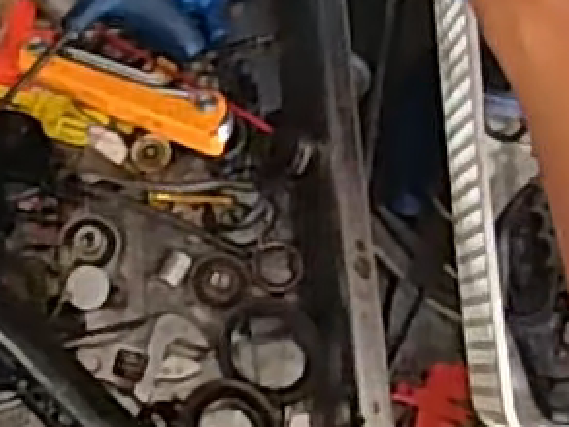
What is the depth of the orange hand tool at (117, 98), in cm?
57.0
